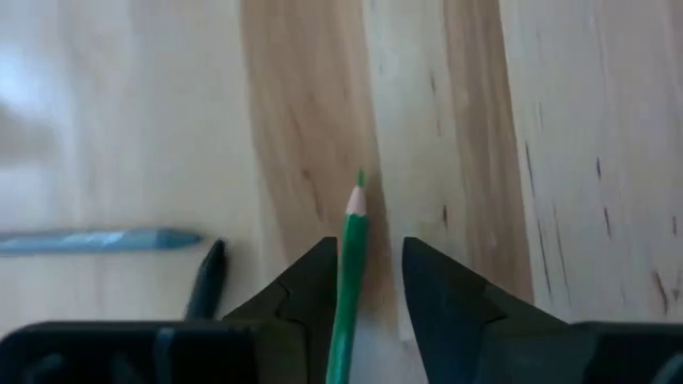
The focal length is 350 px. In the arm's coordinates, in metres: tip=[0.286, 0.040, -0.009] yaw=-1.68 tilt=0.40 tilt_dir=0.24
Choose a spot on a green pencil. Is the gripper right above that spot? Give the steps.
Green pencil: at (349, 280)
Spot straight below the gripper: (376, 253)
Gap right in the image ~ -0.008 m
Gap up in the image ~ -0.008 m
Image right, in the arm's axes = (cos(yaw), sin(yaw)) = (cos(-1.68), sin(-1.68)) = (-0.109, -0.994)
Image up, in the arm's axes = (-sin(yaw), cos(yaw)) = (0.994, -0.109)
Move = gap right * image right + gap up * image up = -0.008 * (-0.109, -0.994) + (-0.008) * (0.994, -0.109) = (-0.007, 0.009) m
Goal = tip + move = (0.286, 0.040) + (-0.007, 0.009) = (0.279, 0.049) m
Length of the move = sqrt((-0.007)**2 + 0.009**2) = 0.011 m
Lined up (within 0.02 m)? 0.011 < 0.02, so yes
